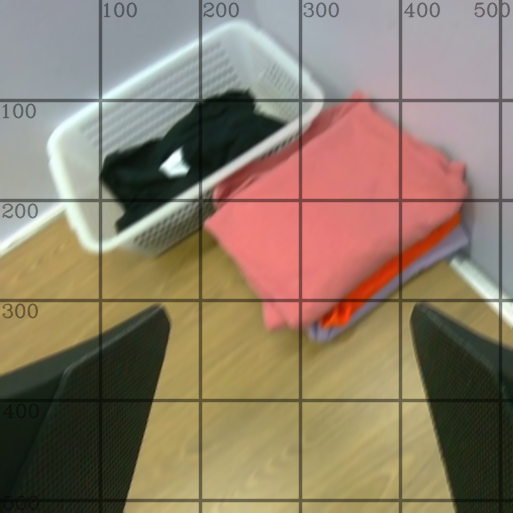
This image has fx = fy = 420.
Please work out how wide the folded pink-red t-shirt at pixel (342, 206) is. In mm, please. 253
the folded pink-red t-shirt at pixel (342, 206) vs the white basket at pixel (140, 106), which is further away white basket
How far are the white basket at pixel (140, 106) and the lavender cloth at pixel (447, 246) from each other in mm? 501
